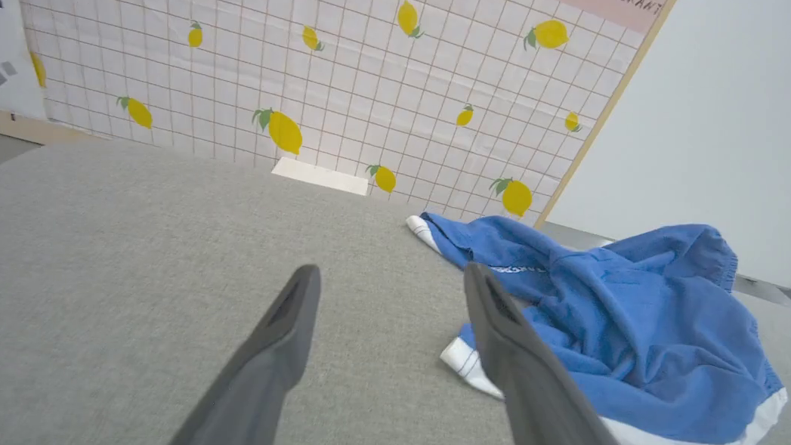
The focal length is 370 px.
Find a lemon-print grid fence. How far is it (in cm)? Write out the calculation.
Pixel: (431, 91)
Edges: (47, 107), (604, 107)
Span in pixels = 604 − 47 = 557 px
True span ≈ 128.5 cm
Depth = focal length × true span ÷ span in pixels = 370 × 128.5 ÷ 557 = 85.4 cm
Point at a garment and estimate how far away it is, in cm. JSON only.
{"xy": [636, 314], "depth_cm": 27.8}
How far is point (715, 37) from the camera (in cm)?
86.3
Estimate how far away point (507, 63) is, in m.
0.764
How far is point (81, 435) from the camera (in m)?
0.165
